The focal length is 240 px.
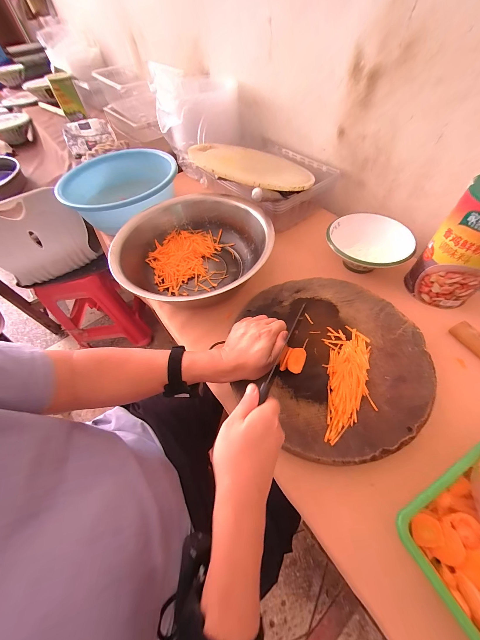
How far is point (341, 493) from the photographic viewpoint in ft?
1.211

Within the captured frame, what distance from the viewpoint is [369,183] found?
25.00 inches

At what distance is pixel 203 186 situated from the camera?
34.29 inches

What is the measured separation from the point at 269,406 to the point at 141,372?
20.0 centimetres

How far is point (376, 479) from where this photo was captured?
1.173ft

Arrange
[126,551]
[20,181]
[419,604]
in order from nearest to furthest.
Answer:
1. [126,551]
2. [419,604]
3. [20,181]

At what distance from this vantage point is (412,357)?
41.5cm

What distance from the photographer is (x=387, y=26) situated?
1.484ft

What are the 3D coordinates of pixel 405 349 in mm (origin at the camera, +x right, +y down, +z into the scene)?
(298, 54, 425)

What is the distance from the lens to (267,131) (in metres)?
0.808

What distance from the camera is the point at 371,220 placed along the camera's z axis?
0.581m

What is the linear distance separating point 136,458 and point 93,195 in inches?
34.24

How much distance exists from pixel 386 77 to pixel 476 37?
146mm

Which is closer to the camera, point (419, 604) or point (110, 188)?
point (419, 604)

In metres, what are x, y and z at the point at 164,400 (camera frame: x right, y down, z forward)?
(-0.180, 0.191, 0.561)

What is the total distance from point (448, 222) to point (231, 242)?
47.0 centimetres

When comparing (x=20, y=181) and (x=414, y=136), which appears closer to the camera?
(x=414, y=136)

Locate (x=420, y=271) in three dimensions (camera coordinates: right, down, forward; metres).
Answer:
(0.385, -0.103, 0.502)

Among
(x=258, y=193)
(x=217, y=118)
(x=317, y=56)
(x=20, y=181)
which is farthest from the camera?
(x=20, y=181)

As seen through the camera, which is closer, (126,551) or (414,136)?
(126,551)

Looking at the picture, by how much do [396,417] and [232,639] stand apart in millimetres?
322

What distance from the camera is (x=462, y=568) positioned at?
277mm

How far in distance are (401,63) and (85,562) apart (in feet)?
3.010
